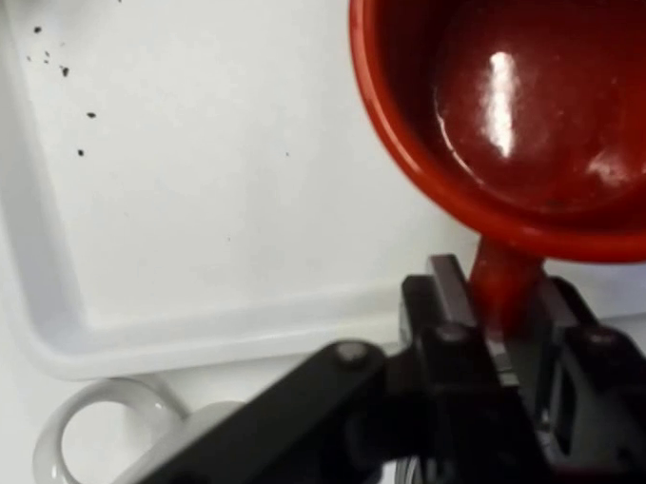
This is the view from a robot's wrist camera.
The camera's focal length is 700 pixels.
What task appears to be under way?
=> Moving a cup by its handle
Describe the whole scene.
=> A black gripper in the lower part of the view grips the handle of a shiny red cup, which looks empty. Behind it is a white tray with raised edges and a few dark specks on its surface. Part of a white object with a looped handle, likely a mug, shows at the lower left.
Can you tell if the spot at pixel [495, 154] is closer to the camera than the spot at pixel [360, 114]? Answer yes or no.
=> yes
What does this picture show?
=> A black robotic gripper holds a glossy red cup by its handle above a white tray.
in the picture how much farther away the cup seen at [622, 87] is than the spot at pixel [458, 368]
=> 5.1 cm
